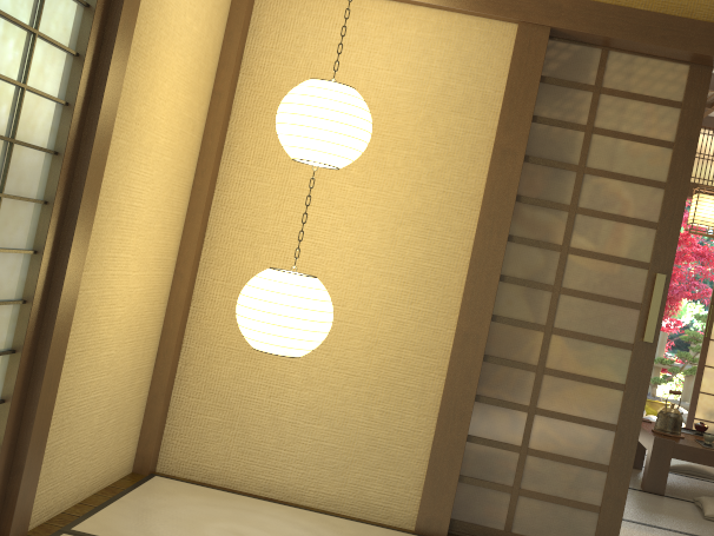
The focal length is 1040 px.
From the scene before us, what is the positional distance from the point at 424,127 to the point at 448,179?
0.82 ft

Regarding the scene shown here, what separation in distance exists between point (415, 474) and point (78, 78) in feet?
7.47

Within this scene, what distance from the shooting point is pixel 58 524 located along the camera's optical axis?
3.65m

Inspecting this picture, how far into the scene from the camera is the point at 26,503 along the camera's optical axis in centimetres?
332

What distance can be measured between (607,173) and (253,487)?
2.06 m

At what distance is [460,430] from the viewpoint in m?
4.44

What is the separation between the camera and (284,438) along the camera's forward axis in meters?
4.58

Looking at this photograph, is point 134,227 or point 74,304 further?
point 134,227

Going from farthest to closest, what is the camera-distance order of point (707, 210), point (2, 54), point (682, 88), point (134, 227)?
point (707, 210), point (682, 88), point (134, 227), point (2, 54)

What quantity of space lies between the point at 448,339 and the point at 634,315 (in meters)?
0.83

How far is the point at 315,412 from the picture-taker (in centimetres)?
456

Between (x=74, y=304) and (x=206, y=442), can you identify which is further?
(x=206, y=442)

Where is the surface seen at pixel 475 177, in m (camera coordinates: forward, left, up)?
(4.49, -0.51, 0.39)

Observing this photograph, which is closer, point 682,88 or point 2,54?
point 2,54

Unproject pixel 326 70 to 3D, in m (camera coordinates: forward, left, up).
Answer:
(4.57, 0.13, 0.87)

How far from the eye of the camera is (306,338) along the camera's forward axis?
3774 millimetres

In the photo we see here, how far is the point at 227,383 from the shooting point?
4.61 meters

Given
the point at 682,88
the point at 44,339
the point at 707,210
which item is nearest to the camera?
the point at 44,339

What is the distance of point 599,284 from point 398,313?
0.89 meters

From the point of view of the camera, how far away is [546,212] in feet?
15.0

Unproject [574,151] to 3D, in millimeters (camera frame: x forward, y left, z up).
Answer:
(4571, -961, 515)

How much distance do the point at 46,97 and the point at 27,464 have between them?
113 centimetres

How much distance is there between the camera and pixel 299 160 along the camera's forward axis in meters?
3.96
